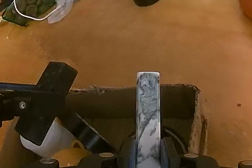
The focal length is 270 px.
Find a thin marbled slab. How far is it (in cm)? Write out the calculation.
Position in the image: (148, 139)
Edge pixels: (136, 144), (160, 144)
Size in pixels = 160 − 136 = 24 px
True size ≈ 1.2 cm
Distance = focal length × true size / size in pixels = 270 × 1.2 / 24 = 13.5 cm
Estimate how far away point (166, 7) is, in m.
0.433
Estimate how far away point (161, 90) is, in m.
0.261
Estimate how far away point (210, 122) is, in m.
0.299
